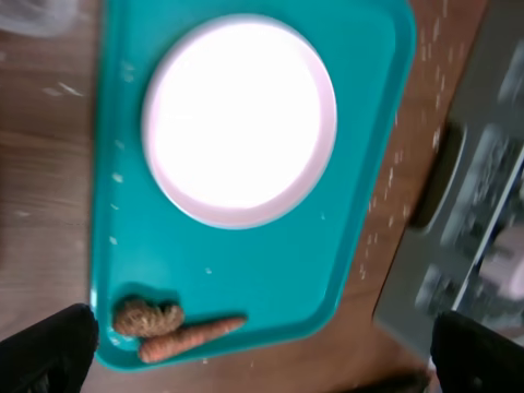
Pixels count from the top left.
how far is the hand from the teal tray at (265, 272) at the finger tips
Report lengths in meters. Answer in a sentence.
The distance separating the teal tray at (265, 272) from the fingertips is 0.328 m.
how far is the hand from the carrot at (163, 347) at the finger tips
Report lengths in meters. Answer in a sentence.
The distance separating the carrot at (163, 347) from the fingertips is 0.307 m.
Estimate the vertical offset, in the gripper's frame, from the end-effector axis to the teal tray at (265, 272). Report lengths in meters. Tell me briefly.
Move the gripper 0.191 m down.
